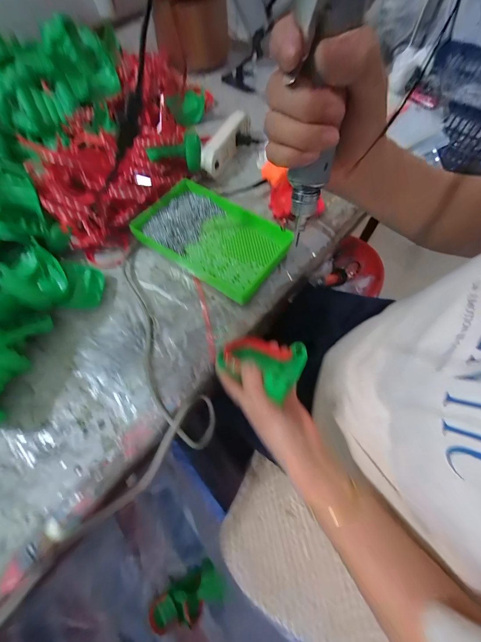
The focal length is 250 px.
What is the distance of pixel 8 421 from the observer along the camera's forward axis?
1.118 ft

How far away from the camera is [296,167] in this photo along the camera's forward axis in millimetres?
188

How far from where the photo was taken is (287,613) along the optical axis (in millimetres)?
420

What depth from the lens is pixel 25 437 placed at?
329mm

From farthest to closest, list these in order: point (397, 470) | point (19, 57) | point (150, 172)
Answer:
1. point (19, 57)
2. point (150, 172)
3. point (397, 470)

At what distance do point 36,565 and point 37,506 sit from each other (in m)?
0.057

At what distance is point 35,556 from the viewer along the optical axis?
278 mm

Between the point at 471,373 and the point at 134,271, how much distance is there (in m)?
0.449

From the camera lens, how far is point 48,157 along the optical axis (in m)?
0.388

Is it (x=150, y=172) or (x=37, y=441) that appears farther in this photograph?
(x=150, y=172)

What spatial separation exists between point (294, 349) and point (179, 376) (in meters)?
0.166

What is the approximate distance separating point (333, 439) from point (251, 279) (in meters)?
0.263

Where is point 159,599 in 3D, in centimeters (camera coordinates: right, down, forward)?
(-22.4, 77.0, 70.3)

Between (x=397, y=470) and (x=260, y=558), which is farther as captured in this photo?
(x=260, y=558)

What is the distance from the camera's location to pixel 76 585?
0.651 metres

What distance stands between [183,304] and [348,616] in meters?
0.545

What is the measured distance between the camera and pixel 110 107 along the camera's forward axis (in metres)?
0.538

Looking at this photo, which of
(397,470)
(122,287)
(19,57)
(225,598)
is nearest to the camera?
(397,470)

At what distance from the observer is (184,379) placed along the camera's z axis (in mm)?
361

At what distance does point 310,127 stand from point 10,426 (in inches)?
18.61

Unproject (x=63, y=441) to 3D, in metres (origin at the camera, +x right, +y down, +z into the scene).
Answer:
(-0.232, 0.158, 0.332)

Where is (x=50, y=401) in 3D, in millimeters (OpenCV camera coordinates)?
(-263, 112, 352)
